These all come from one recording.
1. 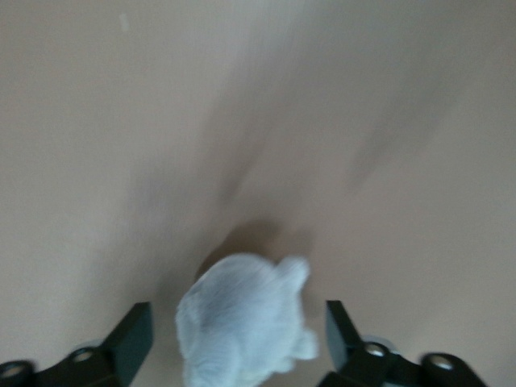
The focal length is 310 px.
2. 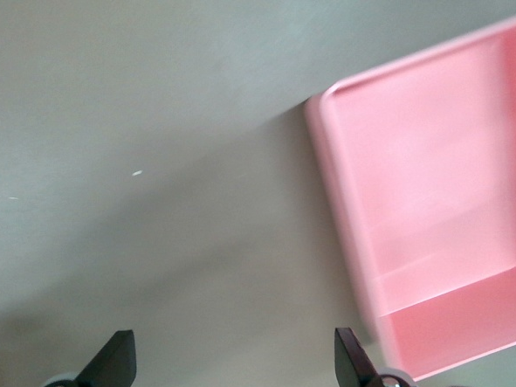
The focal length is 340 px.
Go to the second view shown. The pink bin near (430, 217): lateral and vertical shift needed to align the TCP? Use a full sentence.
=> Aiming the tool tip at the pink bin near (430, 217) without moving forward requires 22.8 centimeters right and 2.1 centimeters up.
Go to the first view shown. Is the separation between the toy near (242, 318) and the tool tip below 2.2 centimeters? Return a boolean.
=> true
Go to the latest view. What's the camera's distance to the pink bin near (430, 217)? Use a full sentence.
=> Relative to the camera, the pink bin near (430, 217) sits at a depth of 41.8 centimeters.
